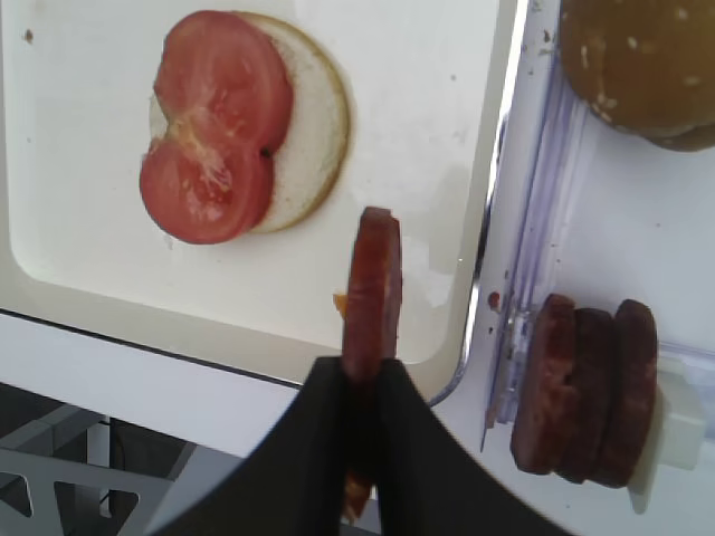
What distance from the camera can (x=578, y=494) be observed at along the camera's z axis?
228 mm

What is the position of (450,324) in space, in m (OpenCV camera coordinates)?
(0.037, 0.030, 0.226)

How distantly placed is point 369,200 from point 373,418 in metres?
0.132

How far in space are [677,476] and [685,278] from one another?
80 millimetres

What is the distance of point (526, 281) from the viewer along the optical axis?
0.708 ft

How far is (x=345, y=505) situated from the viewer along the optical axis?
0.110m

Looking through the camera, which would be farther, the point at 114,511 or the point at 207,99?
the point at 114,511

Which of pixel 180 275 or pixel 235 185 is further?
pixel 180 275

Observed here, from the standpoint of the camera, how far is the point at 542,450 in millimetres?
167

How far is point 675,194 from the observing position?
7.69 inches

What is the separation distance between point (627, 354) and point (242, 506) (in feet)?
0.440

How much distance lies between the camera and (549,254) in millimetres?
212

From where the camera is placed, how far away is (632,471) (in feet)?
0.541

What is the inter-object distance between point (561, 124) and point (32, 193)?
25.1 centimetres

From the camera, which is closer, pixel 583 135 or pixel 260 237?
pixel 583 135

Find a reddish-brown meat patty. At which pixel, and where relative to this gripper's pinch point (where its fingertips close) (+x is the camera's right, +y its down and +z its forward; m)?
[371, 269], offset (0.002, -0.029, -0.012)

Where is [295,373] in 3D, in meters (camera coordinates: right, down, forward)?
(-0.028, 0.052, 0.232)

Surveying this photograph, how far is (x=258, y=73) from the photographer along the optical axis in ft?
0.667

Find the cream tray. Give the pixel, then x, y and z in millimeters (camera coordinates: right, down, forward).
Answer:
[78,280], at (-143, 15, 280)
